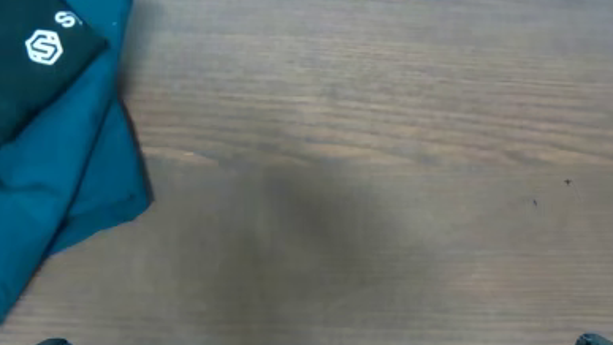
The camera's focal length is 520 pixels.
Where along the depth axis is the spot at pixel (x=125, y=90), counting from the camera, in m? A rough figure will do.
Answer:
0.45m
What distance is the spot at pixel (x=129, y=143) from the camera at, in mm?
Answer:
389mm
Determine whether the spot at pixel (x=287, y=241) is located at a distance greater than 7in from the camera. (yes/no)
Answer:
yes
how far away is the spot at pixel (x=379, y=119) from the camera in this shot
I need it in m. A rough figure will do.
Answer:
0.44m
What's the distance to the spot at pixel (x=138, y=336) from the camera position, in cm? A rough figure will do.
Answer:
34cm
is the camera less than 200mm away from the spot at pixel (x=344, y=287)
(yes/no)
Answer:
no
